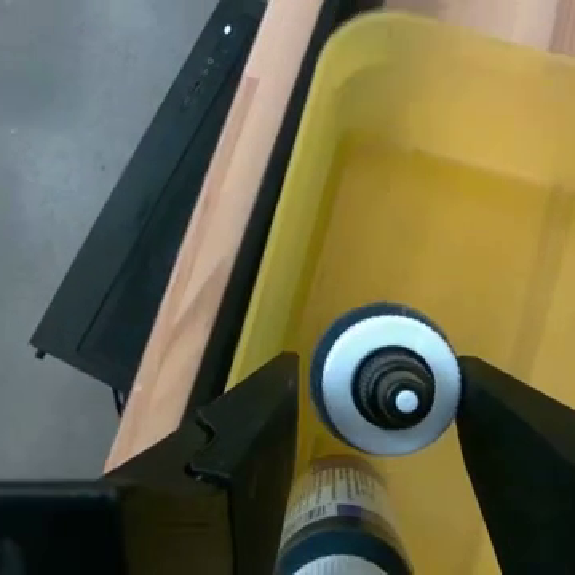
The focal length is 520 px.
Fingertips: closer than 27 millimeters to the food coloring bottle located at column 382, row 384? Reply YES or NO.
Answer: YES
